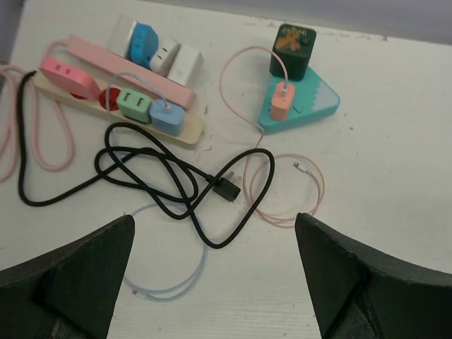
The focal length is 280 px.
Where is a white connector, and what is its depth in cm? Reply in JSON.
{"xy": [188, 60], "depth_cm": 39.8}
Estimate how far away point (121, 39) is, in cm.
39.3
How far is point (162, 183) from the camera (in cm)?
41.3
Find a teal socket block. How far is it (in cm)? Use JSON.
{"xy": [134, 104], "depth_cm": 35.5}
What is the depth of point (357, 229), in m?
0.441
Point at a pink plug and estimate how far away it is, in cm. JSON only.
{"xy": [71, 79], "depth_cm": 33.8}
